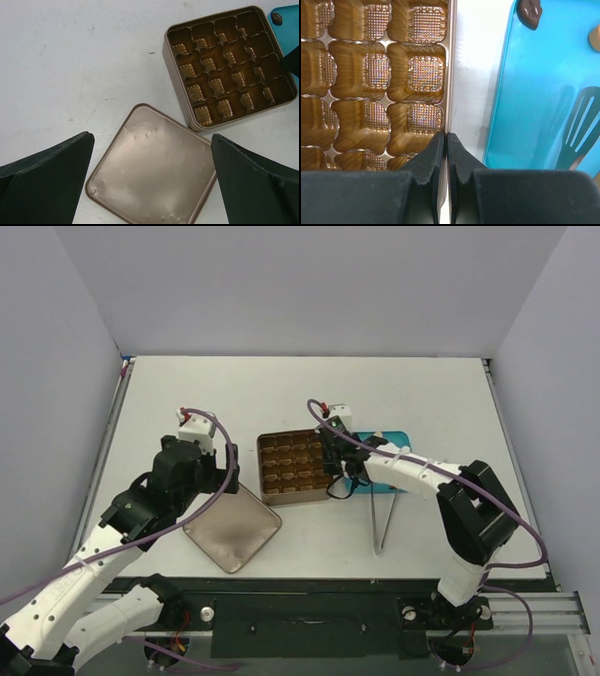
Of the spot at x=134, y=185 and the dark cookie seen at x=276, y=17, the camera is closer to the spot at x=134, y=185.
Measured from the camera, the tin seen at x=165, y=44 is 35 centimeters away.
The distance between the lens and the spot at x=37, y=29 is 40 centimeters.
